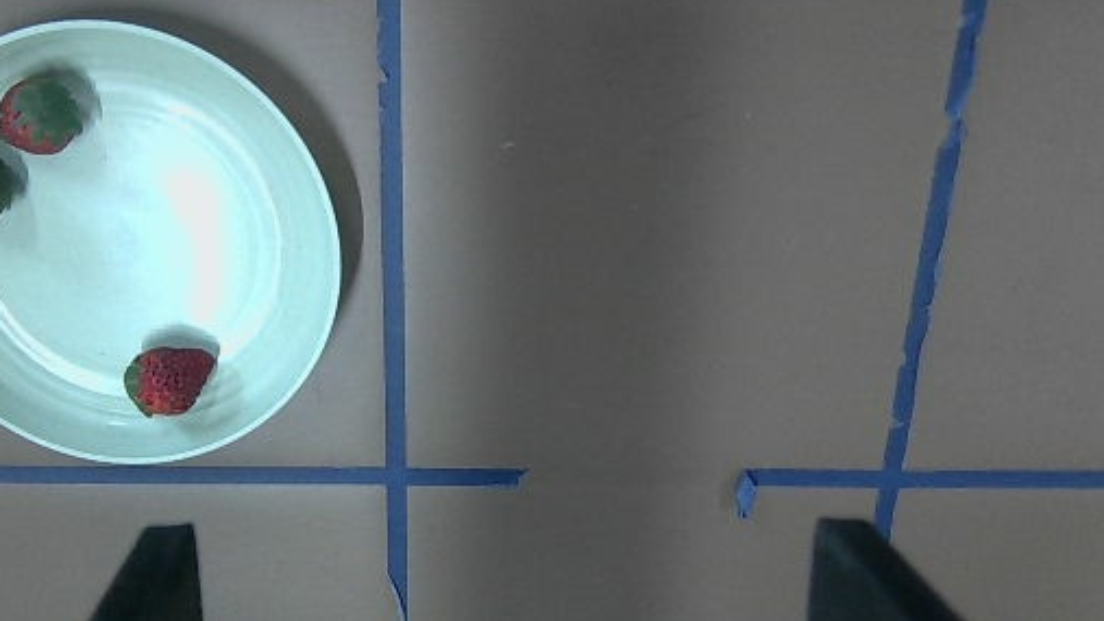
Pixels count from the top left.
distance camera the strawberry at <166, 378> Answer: 0.448 m
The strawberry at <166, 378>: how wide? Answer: 0.035 m
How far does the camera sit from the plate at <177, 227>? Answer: 0.448 m
